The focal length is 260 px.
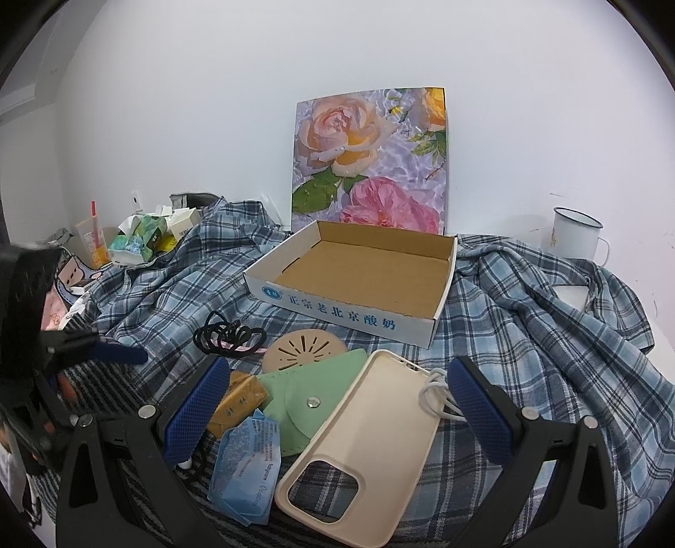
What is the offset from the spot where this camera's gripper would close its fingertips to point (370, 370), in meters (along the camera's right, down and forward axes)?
(0.025, 0.033, 0.065)

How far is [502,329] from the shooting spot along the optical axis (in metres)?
0.224

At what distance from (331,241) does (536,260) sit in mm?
347

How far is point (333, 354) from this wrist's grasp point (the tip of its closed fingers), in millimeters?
98

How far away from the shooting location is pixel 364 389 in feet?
0.590

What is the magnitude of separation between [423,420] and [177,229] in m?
0.576

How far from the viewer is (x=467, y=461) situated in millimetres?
128

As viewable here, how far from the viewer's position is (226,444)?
128 mm

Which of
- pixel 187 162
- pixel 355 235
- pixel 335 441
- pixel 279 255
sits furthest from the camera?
pixel 187 162

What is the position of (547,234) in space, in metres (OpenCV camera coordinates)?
(0.449, -0.101, 0.410)

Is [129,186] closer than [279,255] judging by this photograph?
No

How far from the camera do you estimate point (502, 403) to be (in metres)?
0.065

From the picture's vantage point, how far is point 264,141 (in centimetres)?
53.4

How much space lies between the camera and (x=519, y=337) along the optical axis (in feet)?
0.655

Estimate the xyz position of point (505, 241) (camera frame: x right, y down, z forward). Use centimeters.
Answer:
(26.8, -6.4, 34.6)

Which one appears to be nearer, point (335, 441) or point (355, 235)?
point (335, 441)

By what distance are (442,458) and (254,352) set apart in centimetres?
19.8

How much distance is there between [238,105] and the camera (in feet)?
1.651

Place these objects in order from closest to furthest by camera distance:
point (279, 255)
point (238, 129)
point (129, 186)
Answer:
point (279, 255), point (238, 129), point (129, 186)

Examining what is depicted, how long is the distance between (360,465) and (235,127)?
701 millimetres

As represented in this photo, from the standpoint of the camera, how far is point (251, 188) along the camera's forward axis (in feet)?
1.997

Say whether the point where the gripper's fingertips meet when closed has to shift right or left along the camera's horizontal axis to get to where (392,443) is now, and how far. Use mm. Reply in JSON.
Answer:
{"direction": "right", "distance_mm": 36}

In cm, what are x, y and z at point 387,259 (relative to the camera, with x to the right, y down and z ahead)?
(7.5, -3.3, 38.2)

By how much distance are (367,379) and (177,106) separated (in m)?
0.883

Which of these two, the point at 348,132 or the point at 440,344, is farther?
the point at 348,132

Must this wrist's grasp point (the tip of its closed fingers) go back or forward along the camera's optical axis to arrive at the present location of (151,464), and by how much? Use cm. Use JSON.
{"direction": "back", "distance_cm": 9.0}

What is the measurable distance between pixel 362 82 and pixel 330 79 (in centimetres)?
7.0
